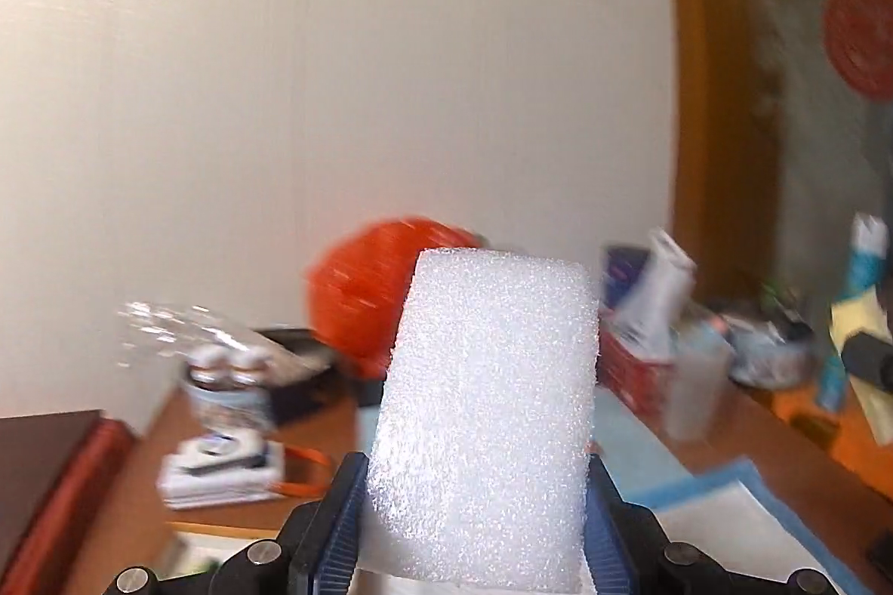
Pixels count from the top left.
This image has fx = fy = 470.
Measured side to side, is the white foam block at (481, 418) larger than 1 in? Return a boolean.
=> True
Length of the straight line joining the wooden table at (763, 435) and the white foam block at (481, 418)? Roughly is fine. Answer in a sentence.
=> Taking depth into account, the wooden table at (763, 435) and the white foam block at (481, 418) are 27 in apart.
